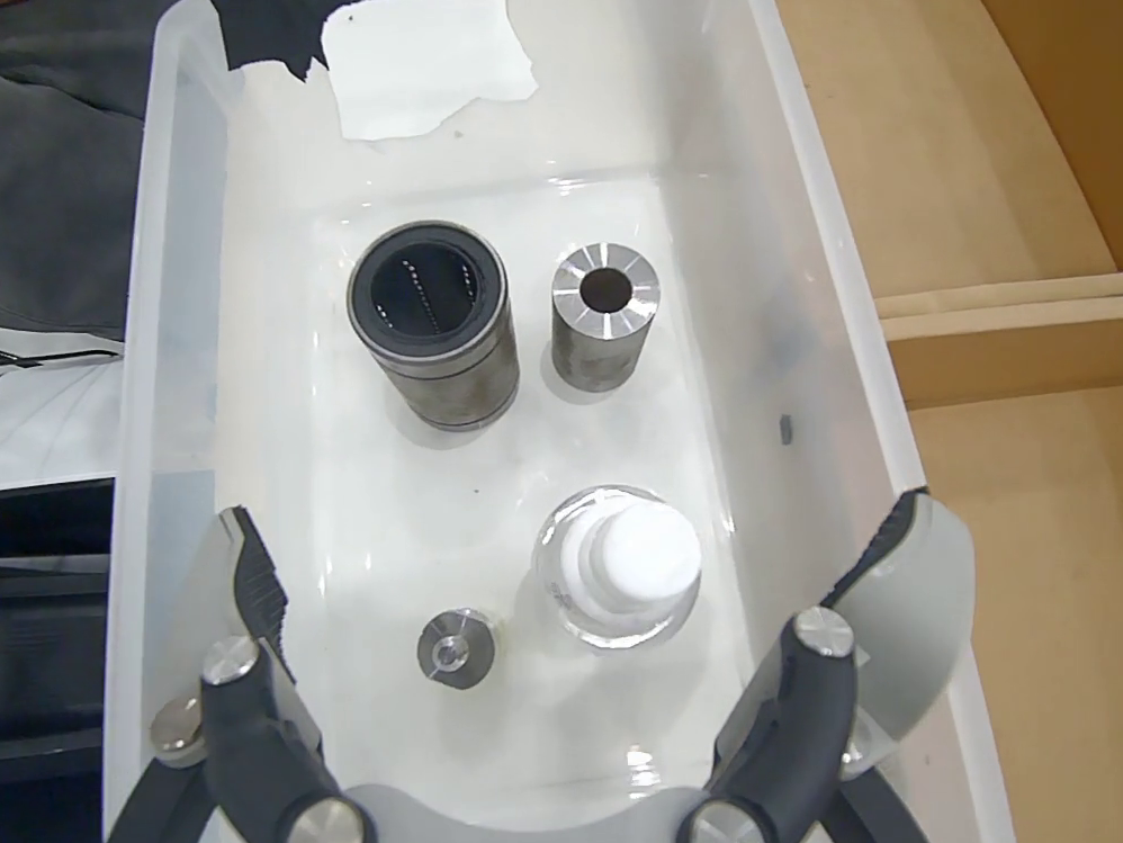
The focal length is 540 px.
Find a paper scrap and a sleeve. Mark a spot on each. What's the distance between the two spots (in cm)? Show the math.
Paper scrap: pixel (421, 56), depth: about 19.4 cm
Sleeve: pixel (601, 325), depth: about 18.8 cm
Difference in the image plane: about 12.2 cm
Depth difference = 19.4 - 18.8 = 0.6 cm
Total distance = sqrt(difference in the image plane^2 + depth difference^2) = sqrt(12.2^2 + 0.6^2) = 12.2 cm
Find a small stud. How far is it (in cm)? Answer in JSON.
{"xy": [458, 648], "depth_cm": 16.6}
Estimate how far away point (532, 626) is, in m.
0.216
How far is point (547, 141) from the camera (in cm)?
23.8
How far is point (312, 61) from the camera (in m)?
0.189
